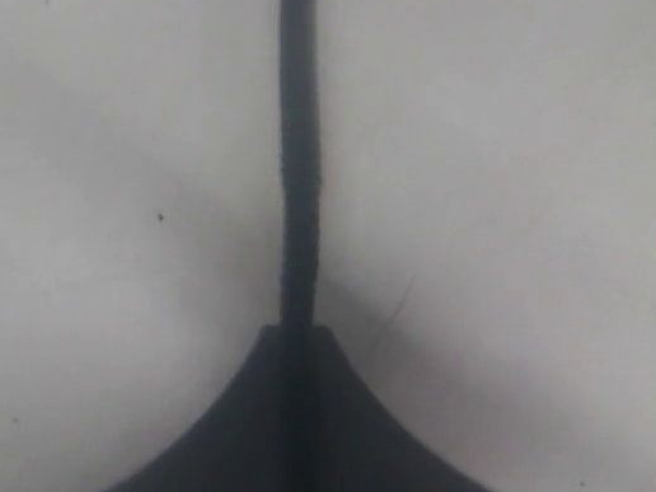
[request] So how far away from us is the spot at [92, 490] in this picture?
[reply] approx. 11.9 cm
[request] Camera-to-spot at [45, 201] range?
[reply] approx. 11.7 cm
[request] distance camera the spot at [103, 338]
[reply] approx. 11.7 cm
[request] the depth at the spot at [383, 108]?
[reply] approx. 12.4 cm
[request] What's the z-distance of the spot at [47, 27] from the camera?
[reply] approx. 11.9 cm
